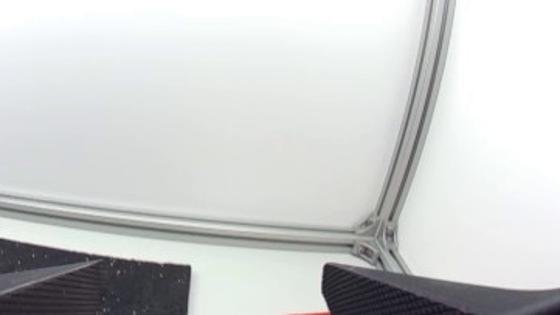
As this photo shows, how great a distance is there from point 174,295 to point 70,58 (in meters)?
0.427

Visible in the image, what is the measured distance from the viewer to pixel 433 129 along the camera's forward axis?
0.587 metres

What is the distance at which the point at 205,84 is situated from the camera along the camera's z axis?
567 mm

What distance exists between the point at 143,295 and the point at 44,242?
9.04 inches

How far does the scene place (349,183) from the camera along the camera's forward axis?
679 mm

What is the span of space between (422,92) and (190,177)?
17.50 inches

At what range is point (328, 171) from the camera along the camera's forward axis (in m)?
0.661

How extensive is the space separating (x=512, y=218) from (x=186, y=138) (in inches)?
20.66

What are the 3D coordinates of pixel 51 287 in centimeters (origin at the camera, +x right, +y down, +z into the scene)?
(-5.0, 2.9, 6.3)

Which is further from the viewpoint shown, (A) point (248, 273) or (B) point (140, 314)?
(A) point (248, 273)

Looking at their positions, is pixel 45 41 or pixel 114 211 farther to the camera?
pixel 114 211

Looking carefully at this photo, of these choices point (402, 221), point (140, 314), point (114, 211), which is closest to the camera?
point (140, 314)

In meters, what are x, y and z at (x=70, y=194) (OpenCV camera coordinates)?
(-0.402, 0.069, 0.593)

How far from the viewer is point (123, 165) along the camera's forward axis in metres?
0.593

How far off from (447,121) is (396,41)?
166 mm

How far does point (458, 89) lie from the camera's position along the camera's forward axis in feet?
1.713

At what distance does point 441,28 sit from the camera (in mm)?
542

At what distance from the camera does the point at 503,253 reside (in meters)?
0.388

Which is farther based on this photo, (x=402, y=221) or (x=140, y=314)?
(x=402, y=221)

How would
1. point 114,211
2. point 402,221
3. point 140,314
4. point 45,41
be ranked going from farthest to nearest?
point 402,221, point 114,211, point 45,41, point 140,314

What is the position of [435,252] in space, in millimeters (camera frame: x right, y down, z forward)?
(266, 151, 539)

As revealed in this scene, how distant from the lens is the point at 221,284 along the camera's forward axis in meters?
0.527

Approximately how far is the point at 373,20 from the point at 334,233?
40.2 cm
